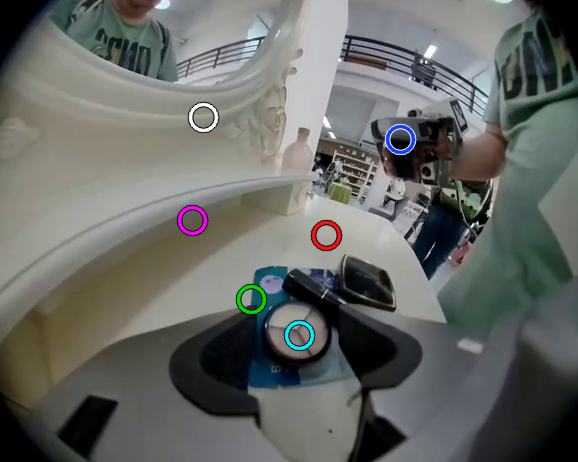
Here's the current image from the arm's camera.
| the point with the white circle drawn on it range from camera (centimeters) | 14.8 |
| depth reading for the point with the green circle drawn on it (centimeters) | 12.6 |
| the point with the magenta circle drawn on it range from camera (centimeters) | 21.7 |
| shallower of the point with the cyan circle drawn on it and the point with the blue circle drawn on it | point with the cyan circle drawn on it |
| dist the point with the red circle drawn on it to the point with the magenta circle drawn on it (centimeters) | 23.4 |
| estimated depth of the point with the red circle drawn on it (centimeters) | 27.1 |
